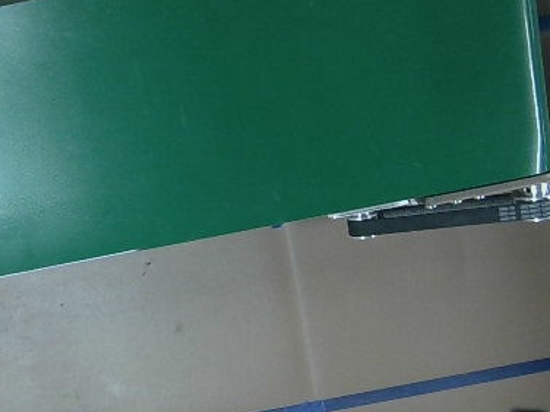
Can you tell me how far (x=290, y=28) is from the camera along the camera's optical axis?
365 mm

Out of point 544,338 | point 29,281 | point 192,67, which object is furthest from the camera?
point 544,338

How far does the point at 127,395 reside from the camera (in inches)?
19.17

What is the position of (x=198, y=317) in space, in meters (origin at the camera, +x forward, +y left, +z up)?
(0.476, 0.054, -0.078)

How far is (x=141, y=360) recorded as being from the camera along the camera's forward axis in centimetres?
48.1

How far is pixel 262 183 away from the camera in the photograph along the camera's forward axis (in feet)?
1.259

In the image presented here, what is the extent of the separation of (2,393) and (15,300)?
0.072 m

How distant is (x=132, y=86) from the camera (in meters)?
0.368

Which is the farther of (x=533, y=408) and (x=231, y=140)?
(x=533, y=408)

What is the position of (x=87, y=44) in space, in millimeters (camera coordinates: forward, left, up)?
(361, 102, 88)

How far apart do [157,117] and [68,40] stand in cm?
6.3

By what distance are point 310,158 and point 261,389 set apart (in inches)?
7.68

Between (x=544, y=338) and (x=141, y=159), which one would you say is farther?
(x=544, y=338)

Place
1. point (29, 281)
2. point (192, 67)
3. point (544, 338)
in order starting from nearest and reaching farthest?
point (192, 67) → point (29, 281) → point (544, 338)

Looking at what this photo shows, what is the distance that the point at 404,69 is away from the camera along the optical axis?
0.373 metres

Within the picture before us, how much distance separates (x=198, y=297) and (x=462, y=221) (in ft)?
0.610

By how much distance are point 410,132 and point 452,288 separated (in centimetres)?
15.0

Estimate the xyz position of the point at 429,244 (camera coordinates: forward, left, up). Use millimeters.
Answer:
(474, -107, -27)

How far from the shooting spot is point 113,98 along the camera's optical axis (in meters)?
0.369

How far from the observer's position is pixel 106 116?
37.0cm

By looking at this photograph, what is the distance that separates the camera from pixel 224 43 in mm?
365

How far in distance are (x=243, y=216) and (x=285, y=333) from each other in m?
0.130

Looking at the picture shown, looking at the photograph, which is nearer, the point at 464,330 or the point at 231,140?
the point at 231,140
